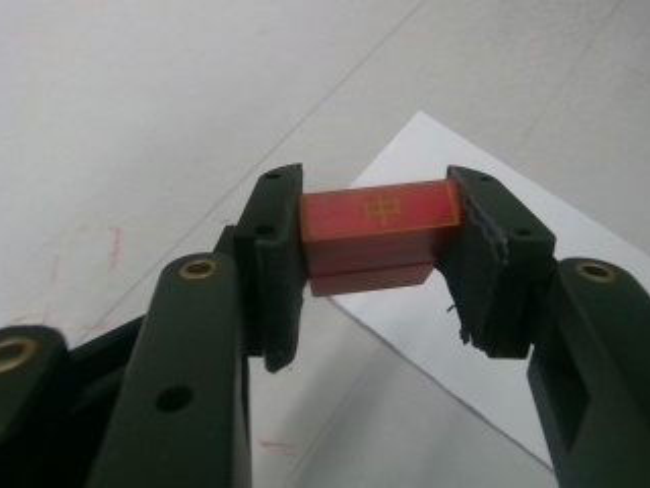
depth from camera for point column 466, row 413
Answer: ~16.2 centimeters
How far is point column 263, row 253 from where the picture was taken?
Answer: ~8.1 centimeters
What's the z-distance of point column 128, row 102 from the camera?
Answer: ~21.8 centimeters
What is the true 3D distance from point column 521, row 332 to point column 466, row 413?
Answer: ~9.0 centimeters
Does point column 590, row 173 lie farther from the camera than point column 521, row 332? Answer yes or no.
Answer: yes
